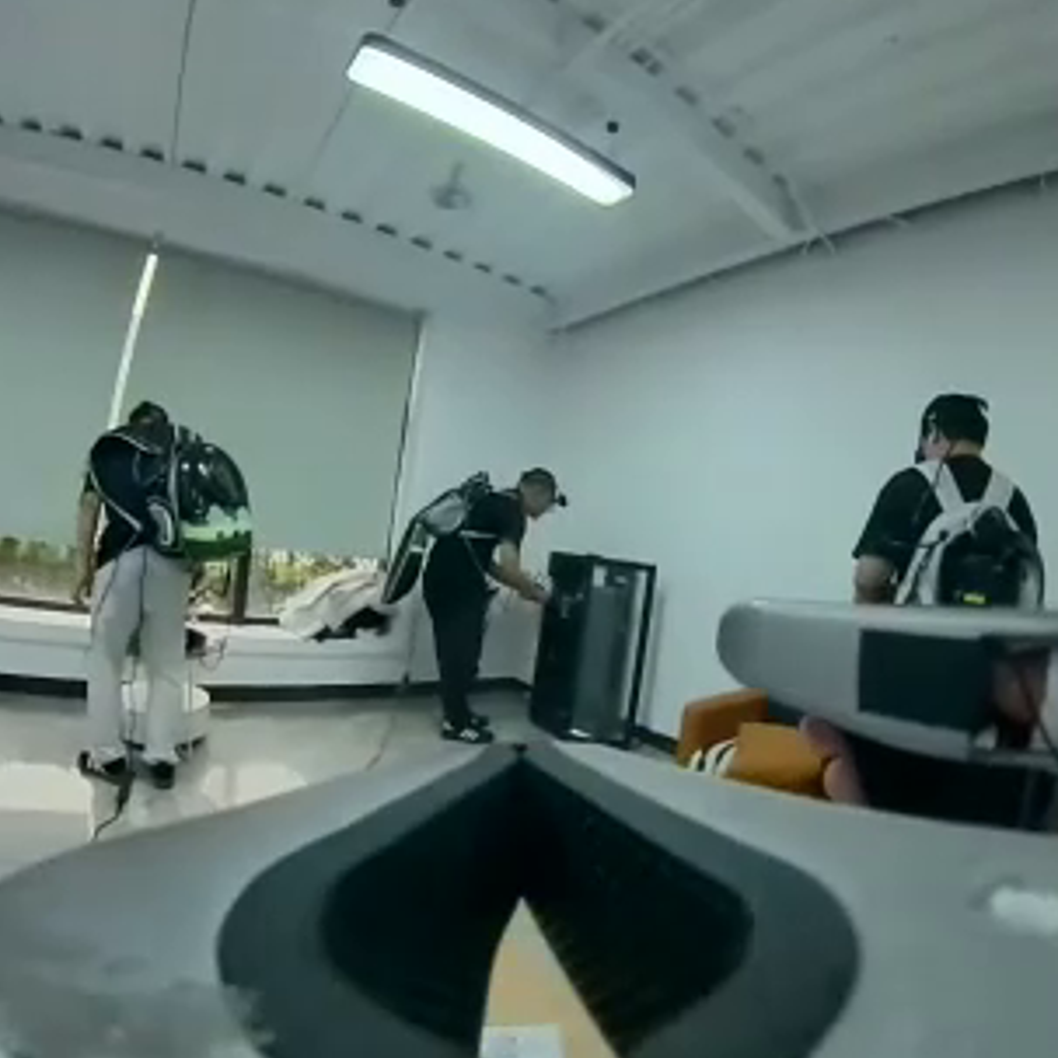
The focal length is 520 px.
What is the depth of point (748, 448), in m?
2.42
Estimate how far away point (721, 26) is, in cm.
133.7
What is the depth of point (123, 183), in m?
2.18
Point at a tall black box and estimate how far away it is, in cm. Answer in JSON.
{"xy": [591, 640], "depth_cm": 264.4}
